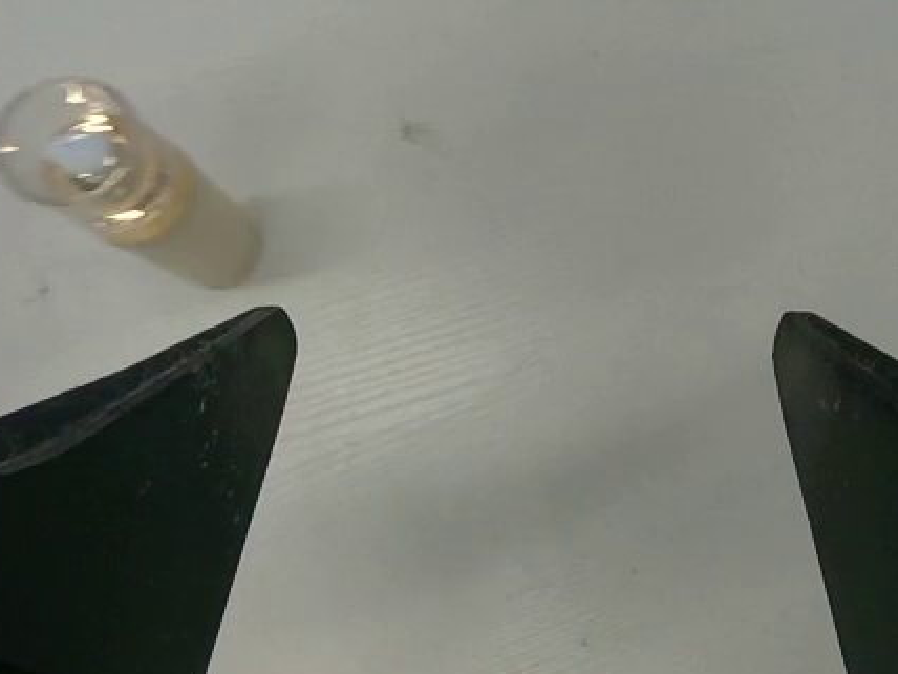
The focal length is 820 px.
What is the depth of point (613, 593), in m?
0.389
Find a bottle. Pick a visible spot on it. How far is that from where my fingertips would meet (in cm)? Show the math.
Where the fingertips would meet: at (534, 325), depth ~ 14.9 cm
Bottle: at (72, 145), depth ~ 24.9 cm
Ahead = object depth - fingertip depth = 24.9 - 14.9 = 10.0 cm
Right of the fingertips ~ -14.5 cm
Down from the fingertips ~ -4.3 cm
Total distance = sqrt(ahead**2 + right**2 + down**2) = sqrt(10.0**2 + (-14.5)**2 + (-4.3)**2) = 18.1 cm
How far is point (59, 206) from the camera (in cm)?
25.4
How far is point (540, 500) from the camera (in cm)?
39.5
